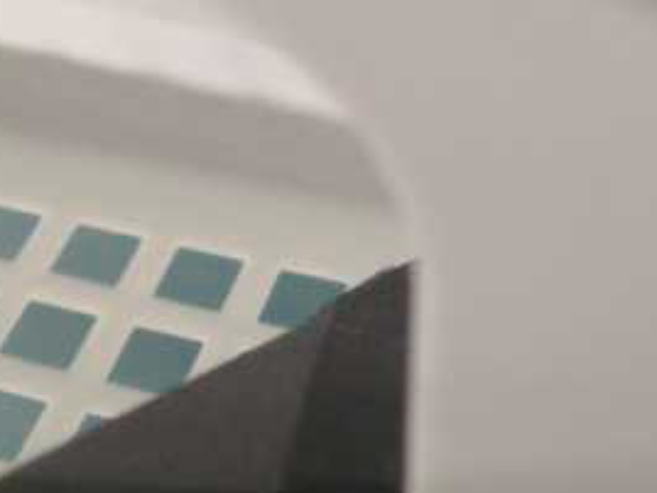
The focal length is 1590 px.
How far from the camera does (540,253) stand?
0.261ft

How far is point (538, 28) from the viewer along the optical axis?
73 millimetres

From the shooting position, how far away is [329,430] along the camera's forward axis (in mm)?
106

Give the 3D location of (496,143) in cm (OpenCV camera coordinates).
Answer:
(0.8, -0.5, 7.7)

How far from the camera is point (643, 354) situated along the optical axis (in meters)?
0.082

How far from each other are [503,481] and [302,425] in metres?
0.023

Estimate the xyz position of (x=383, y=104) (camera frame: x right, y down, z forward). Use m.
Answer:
(0.003, -0.007, 0.076)

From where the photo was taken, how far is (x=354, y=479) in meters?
0.100

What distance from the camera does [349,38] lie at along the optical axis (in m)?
0.075

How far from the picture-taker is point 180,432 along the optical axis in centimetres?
10.7

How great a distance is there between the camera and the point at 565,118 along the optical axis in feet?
0.247

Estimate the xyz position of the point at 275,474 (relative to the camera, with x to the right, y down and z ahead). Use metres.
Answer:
(-0.003, 0.014, 0.101)

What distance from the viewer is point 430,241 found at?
80mm
